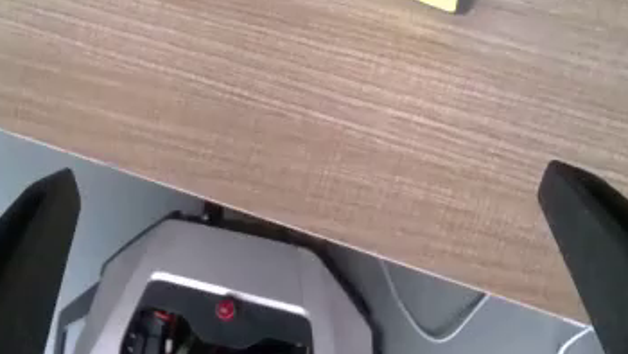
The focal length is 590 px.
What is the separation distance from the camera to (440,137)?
1.063ft

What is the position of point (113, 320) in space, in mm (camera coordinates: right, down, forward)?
(-330, 236, 927)

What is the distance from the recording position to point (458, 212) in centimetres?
32.2

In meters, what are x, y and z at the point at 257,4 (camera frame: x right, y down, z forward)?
(-0.033, -0.099, 0.342)

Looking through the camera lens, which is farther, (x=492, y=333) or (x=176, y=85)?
(x=492, y=333)

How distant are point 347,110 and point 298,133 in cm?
3.0

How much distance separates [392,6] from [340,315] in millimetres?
644

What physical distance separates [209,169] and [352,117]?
0.09 m

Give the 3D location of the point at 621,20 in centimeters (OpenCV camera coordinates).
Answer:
(15.1, -7.7, 30.8)

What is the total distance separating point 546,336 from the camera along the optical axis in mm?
1025

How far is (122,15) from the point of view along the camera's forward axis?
0.36 m

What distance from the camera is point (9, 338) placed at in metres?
0.08

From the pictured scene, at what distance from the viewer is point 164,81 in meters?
0.35

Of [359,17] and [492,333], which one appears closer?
[359,17]

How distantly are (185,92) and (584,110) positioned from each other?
0.22m

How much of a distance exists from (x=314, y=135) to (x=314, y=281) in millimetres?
592

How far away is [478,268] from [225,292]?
65.1cm

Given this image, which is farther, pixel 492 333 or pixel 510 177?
pixel 492 333

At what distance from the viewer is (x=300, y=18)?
33.7 cm

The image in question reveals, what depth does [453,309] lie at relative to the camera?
1046 millimetres

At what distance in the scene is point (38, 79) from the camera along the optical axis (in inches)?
14.43
